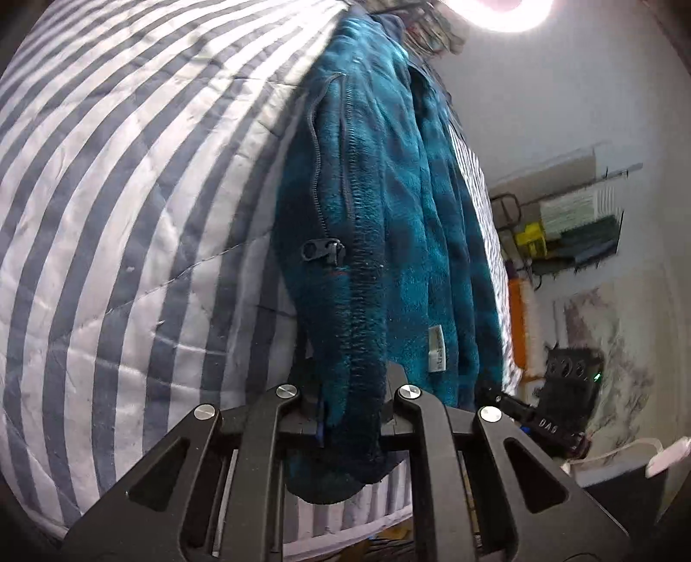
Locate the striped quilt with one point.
<130, 195>
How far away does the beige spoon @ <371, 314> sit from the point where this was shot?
The camera can't see the beige spoon from here.
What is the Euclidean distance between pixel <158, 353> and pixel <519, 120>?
2305 millimeters.
